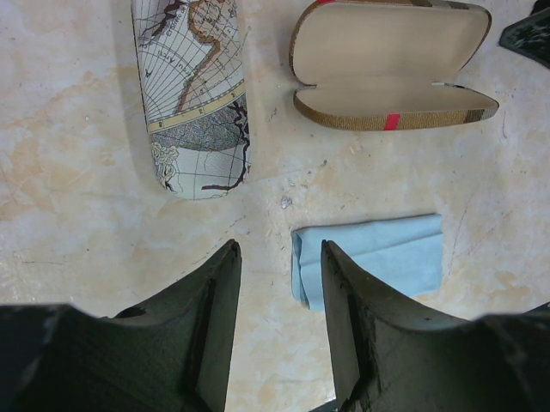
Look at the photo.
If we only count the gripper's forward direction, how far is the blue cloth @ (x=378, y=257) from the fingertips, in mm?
~65 mm
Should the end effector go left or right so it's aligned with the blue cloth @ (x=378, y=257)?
right
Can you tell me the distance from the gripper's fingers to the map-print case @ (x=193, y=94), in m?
~0.104 m
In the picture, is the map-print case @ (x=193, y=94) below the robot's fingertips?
no
